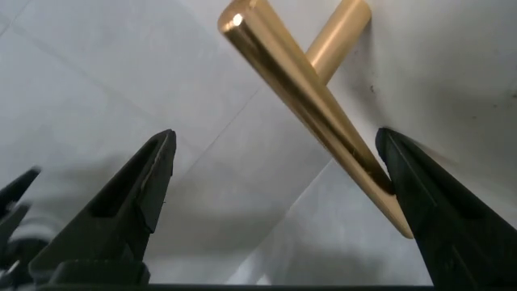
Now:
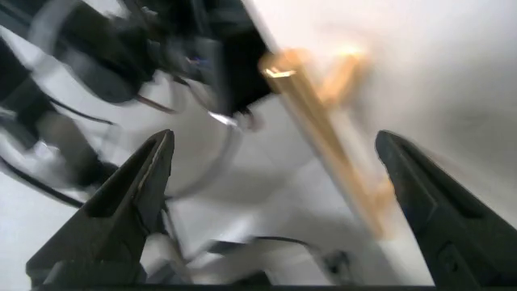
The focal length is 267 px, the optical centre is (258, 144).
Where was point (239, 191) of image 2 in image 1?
[235, 237]
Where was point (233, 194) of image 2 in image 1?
[228, 241]
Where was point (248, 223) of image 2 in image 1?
[251, 270]
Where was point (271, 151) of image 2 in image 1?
[263, 190]
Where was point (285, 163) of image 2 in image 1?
[280, 200]
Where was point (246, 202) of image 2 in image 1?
[245, 246]
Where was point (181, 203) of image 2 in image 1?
[173, 260]
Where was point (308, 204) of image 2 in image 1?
[311, 242]
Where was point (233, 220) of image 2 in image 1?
[233, 267]
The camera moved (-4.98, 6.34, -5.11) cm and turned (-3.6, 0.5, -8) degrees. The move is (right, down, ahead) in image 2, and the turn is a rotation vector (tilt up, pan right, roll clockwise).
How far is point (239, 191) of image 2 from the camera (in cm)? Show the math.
In image 1: (235, 237)
Lens distortion: small
Without the rotation = (235, 237) rotated by (3.6, -0.5, 8) degrees = (222, 215)
Parallax in y = 215 − 191 = 24 px
Pixels from centre = 215 − 144 = 71 px
Depth = (focal length × move down − pixels from centre × move ahead) ÷ parallax = (267 × 6.34 − 71 × (-5.11)) ÷ 24 = (1692.78 − (-362.81)) ÷ 24 = 2055.59 ÷ 24 = 85.6 cm
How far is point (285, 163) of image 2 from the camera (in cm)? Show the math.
In image 1: (280, 200)
Lens distortion: small
Without the rotation = (280, 200) rotated by (3.6, -0.5, 8) degrees = (271, 185)
Parallax in y = 185 − 163 = 22 px
Pixels from centre = 185 − 144 = 41 px
Depth = (focal length × move down − pixels from centre × move ahead) ÷ parallax = (267 × 6.34 − 41 × (-5.11)) ÷ 22 = (1692.78 − (-209.51)) ÷ 22 = 1902.29 ÷ 22 = 86.5 cm
